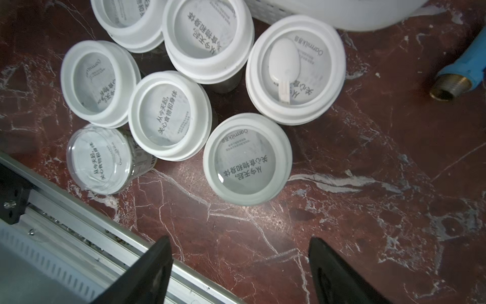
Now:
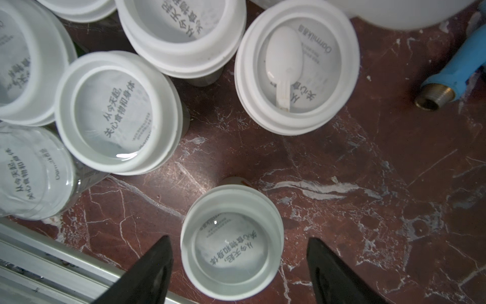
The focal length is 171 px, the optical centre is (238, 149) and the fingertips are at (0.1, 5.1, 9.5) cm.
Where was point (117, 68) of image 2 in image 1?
[166, 82]
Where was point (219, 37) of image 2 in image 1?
[232, 50]
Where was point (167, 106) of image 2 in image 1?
[201, 104]
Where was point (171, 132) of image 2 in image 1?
[204, 124]
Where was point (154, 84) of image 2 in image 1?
[191, 89]
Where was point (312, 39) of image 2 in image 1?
[306, 45]
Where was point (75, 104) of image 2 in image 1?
[139, 109]
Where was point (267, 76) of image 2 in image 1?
[270, 78]
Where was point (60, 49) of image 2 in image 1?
[132, 74]
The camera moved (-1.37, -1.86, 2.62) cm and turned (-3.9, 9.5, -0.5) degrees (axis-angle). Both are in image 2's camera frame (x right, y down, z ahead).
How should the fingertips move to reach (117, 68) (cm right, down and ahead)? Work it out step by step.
In image 1: (166, 82)
Lens distortion: small, but non-square pixels can throw off triangulation
Depth by eye ≈ 9.9 cm
Right of the camera ≈ -7.0 cm
Down from the camera ≈ -4.4 cm
Offset = (right, down, depth) − fingertips = (-7.0, -4.4, 9.9) − (0.1, 5.1, 9.5) = (-7.1, -9.5, 0.4) cm
Between the fingers? no
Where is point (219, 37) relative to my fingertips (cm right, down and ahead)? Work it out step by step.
In image 1: (232, 50)
Lens distortion: small
Without the rotation = (232, 50) rotated by (3.9, -9.5, 0.5) degrees = (203, 31)
Parallax in x = 203 − 219 = -16 px
Pixels from centre = 203 − 238 = -35 px
Depth = (focal length × move right − pixels from centre × move ahead) ÷ parallax = (171 × (-1.37) − (-35) × 2.62) ÷ (-16) = (-234.27 − (-91.7)) ÷ (-16) = -142.57 ÷ (-16) = 8.9 cm
Right of the camera ≈ -1.0 cm
Down from the camera ≈ -5.4 cm
Offset = (right, down, depth) − fingertips = (-1.0, -5.4, 8.9) − (0.1, 5.1, 9.5) = (-1.1, -10.5, -0.6) cm
Between the fingers? no
